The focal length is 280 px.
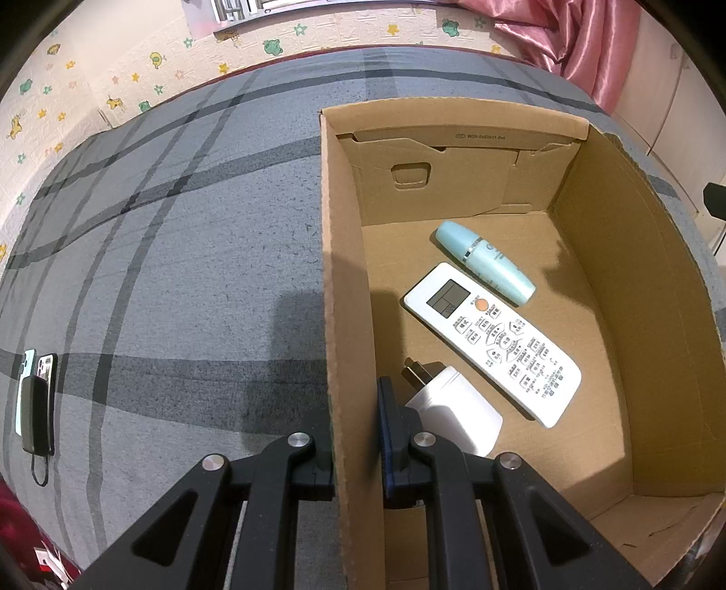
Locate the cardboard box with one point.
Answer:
[604,191]

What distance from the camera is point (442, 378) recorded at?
14.1 cm

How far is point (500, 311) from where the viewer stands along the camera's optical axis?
0.558 feet

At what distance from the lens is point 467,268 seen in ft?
0.67

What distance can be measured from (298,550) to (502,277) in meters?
0.23

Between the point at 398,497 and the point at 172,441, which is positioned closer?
the point at 398,497

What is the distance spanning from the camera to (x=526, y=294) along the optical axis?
0.17 meters

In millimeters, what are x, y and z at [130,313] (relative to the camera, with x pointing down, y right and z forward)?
(-1, -242, 226)

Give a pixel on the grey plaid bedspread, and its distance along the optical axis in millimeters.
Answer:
(173, 254), 255 millimeters

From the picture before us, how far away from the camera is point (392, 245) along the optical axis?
0.22 metres

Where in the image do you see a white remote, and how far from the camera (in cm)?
(492, 336), 16.3 cm

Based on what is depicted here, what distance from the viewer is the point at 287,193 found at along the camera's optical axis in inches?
10.72

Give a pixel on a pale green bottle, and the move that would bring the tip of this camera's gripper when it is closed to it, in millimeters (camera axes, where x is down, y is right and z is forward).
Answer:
(483,261), offset (-72, 90, 52)

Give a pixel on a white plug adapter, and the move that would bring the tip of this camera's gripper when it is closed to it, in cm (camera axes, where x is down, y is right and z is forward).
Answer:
(454, 409), offset (1.3, 4.9, -0.1)

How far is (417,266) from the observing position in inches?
8.38

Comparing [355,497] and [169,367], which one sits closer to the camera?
[355,497]

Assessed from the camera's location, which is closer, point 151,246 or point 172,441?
point 172,441

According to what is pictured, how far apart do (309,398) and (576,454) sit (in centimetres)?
20.0

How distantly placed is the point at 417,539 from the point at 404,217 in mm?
246

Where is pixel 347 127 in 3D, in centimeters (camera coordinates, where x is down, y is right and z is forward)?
(-11.8, -0.6, 14.9)

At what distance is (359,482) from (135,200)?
507mm

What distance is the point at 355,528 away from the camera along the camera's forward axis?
6.3cm
